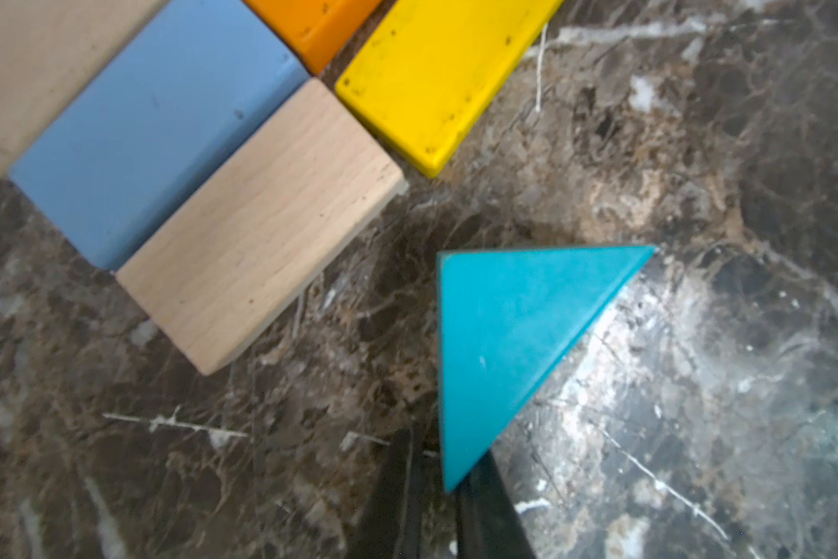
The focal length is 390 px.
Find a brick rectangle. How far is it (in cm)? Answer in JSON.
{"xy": [156, 120], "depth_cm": 8.5}
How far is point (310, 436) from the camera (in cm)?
9.8
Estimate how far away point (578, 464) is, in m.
0.100
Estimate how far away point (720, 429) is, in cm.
10.2
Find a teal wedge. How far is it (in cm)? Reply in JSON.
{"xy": [513, 339], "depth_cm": 7.2}
